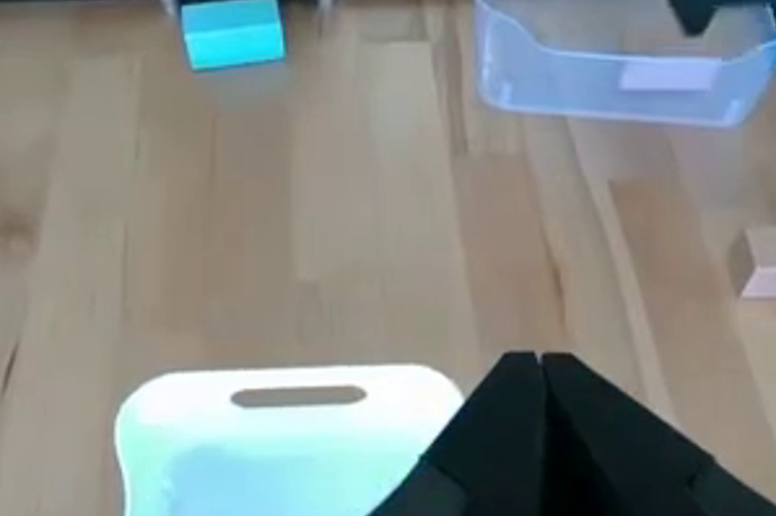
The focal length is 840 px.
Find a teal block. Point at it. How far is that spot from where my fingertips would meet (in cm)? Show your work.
Where the fingertips would meet: at (530, 409), depth ≈ 10.9 cm
Teal block: at (229, 29), depth ≈ 53.9 cm
Forward = object depth - fingertip depth = 53.9 - 10.9 = 43.0 cm
Right of the fingertips ≈ -15.3 cm
Down from the fingertips ≈ -17.2 cm
Straight-line distance = √(forward² + right² + down²) = √(43.0² + (-15.3)² + (-17.2)²) = 48.8 cm
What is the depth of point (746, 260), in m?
0.47
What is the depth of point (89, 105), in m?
0.53
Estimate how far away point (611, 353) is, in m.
0.45
